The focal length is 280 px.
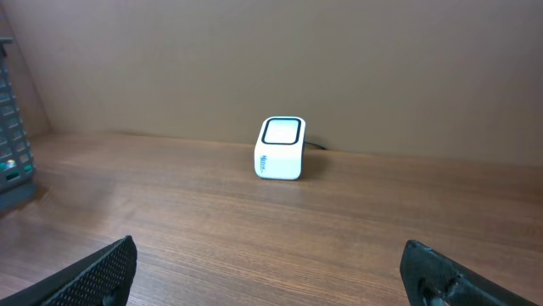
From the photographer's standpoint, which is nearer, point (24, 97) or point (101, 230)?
point (101, 230)

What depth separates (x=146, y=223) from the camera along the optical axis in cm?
42.8

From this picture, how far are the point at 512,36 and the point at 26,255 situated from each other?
815 millimetres

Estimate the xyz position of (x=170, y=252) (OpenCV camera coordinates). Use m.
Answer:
(-0.131, 0.134, 0.366)

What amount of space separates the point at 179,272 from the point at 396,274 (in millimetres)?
257

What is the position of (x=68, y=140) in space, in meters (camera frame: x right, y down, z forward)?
(-0.605, -0.035, 0.823)

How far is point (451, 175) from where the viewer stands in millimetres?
504

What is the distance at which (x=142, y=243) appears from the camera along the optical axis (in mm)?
388

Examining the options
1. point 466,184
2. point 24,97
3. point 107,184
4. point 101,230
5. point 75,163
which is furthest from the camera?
point 24,97

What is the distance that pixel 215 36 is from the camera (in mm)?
619

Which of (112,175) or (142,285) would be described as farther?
(112,175)

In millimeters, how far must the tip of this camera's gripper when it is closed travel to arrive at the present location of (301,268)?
261

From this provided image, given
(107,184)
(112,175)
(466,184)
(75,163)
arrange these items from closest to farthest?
1. (466,184)
2. (107,184)
3. (112,175)
4. (75,163)

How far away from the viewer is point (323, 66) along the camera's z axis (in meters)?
0.57

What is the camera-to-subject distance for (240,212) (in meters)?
0.44

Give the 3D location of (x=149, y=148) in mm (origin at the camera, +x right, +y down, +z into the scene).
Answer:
(-312, -11, 721)

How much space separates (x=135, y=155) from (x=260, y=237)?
17.62 inches

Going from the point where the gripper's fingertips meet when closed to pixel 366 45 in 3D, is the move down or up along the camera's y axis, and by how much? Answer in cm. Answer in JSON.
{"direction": "up", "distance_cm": 24.0}

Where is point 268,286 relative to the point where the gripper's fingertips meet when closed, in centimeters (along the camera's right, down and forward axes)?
(0.0, 11.6, 21.5)

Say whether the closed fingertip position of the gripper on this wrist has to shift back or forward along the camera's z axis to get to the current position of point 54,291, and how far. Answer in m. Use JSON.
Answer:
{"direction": "back", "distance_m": 0.035}

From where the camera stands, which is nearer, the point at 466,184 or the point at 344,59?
the point at 466,184

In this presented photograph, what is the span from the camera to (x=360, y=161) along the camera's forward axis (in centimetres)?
58.0

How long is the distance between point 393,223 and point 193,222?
296 mm

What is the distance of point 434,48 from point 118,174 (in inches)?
26.59

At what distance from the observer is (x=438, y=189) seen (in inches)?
18.34

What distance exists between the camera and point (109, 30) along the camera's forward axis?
702mm

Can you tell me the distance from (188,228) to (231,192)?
0.11 m
